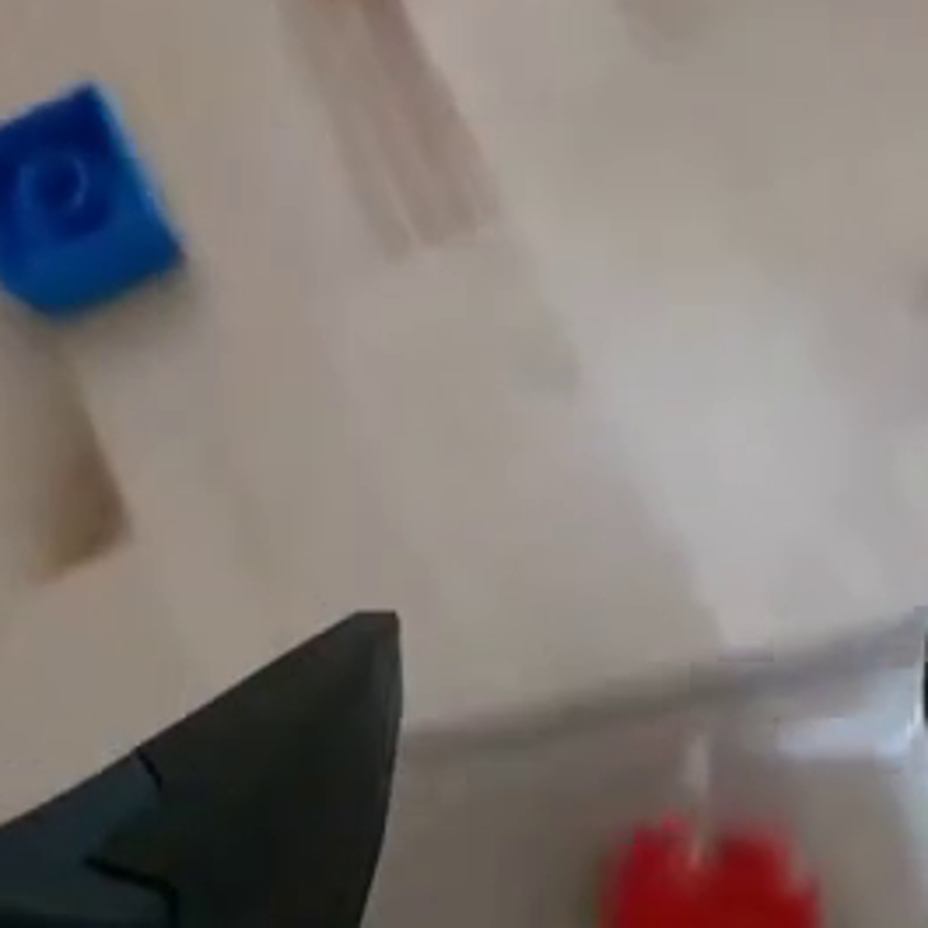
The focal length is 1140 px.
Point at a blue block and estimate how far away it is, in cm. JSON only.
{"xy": [64, 204], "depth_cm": 21.7}
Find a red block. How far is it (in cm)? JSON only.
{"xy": [709, 912], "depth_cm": 17.6}
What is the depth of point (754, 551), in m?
0.217
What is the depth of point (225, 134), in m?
0.241
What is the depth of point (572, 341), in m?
0.228
